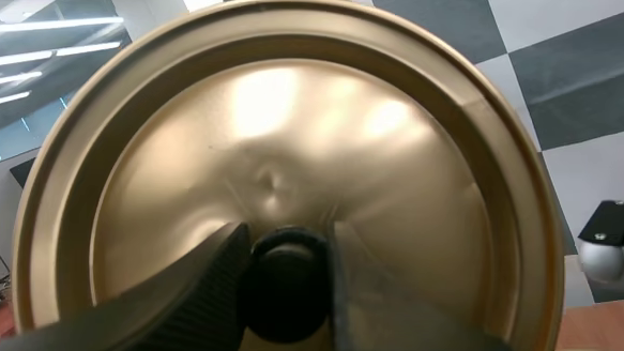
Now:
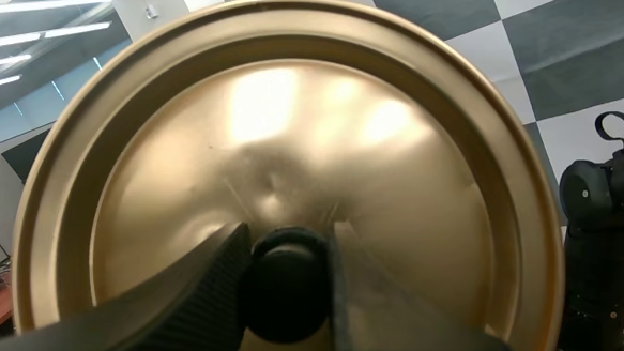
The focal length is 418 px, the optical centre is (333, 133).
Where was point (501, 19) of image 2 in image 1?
[507, 53]
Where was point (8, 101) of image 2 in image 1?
[16, 116]
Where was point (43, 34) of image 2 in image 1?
[54, 52]
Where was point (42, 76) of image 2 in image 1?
[51, 93]
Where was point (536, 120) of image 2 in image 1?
[542, 150]
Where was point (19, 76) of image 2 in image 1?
[29, 92]
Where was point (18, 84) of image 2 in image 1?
[27, 100]
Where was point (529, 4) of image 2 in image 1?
[534, 39]
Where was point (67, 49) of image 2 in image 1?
[78, 67]
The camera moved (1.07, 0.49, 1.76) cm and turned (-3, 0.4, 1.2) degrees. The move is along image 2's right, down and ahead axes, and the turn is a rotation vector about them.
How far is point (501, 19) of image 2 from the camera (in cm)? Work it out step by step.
Same point in image 1: (507, 53)
Lens distortion: small
Corrected for the turn = (507, 53) rotated by (3, -0.4, -1.2) degrees = (504, 27)
Shift in y = 27 − 19 = 8 px, too small to triangulate
Depth by eye ≈ 56.6 cm
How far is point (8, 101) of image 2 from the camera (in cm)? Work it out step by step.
Same point in image 1: (16, 116)
Lens distortion: small
Corrected for the turn = (16, 116) rotated by (3, -0.4, -1.2) degrees = (10, 101)
Shift in x = 10 − 8 = 2 px, too small to triangulate
Depth by eye ≈ 444.2 cm
